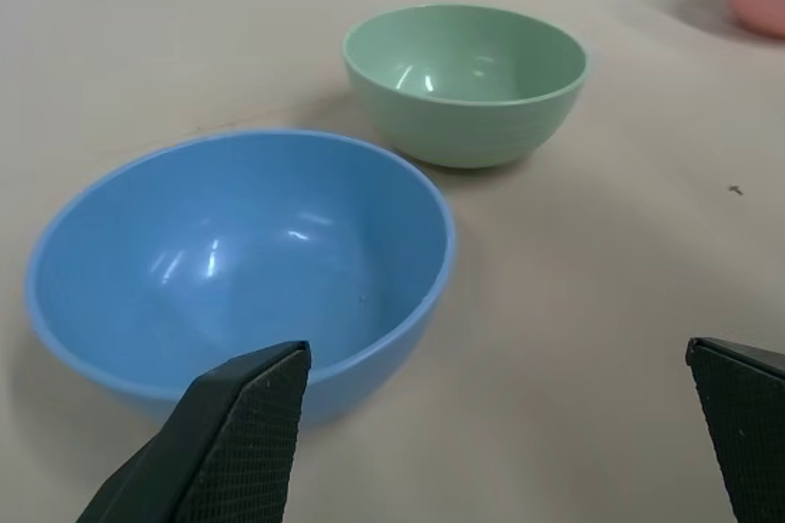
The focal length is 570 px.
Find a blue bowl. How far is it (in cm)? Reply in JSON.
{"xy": [234, 257], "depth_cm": 23.6}
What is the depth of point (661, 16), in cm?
48.2
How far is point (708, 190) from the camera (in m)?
0.299
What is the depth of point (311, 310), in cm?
22.5
